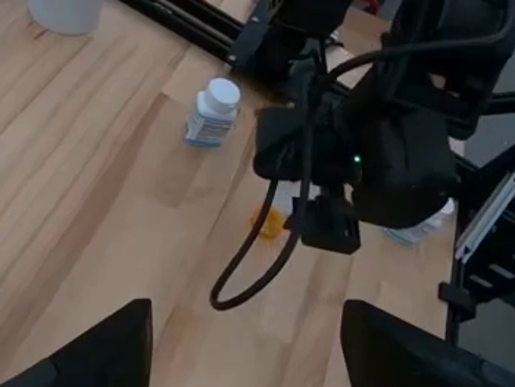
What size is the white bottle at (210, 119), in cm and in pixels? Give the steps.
Real size ≈ 8.9 cm
Edge pixels: (199, 146), (228, 80)
Size in pixels = √((228 - 199)² + (146 - 80)²) = 72 px
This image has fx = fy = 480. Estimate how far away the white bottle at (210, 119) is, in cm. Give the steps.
Depth = focal length · real size / size in pixels = 480 · 8.9 / 72 = 59.3 cm
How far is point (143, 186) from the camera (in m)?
0.56
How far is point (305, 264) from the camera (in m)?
0.59
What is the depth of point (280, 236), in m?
0.59
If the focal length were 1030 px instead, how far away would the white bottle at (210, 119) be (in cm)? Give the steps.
Depth = focal length · real size / size in pixels = 1030 · 8.9 / 72 = 127.3 cm
